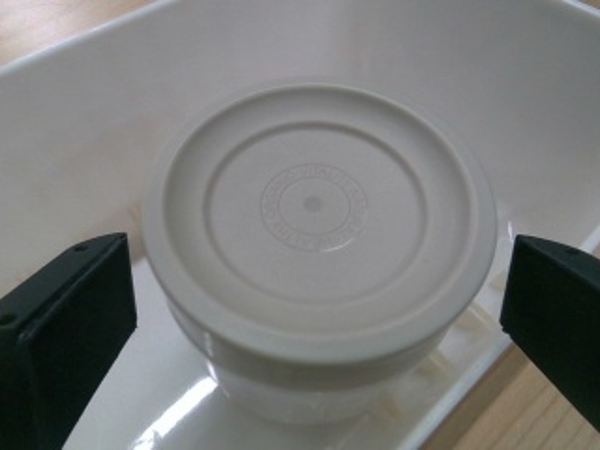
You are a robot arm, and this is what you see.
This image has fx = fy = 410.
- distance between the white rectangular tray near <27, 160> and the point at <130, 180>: 3.9 centimetres
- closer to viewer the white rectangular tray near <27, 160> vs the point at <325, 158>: The point at <325, 158>
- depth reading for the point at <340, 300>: 8.2 centimetres
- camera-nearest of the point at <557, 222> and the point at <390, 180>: The point at <390, 180>
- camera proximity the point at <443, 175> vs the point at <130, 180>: The point at <443, 175>
